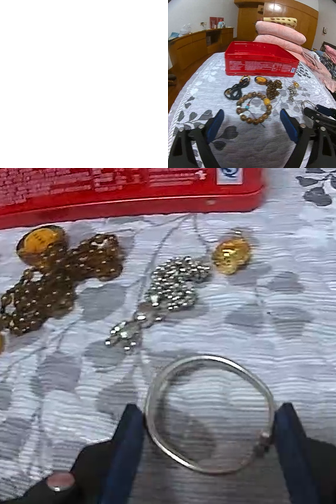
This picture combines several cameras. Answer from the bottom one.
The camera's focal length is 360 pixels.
Set the gripper width for the gold charm seen at (235,251): how wide is it?
(1) 2.3 cm
(2) 4.4 cm

1

What's the z-distance of the gold charm seen at (235,251) from the camera?
(1) 38.4 cm
(2) 78.1 cm
(3) 159.1 cm
(4) 18.8 cm

4

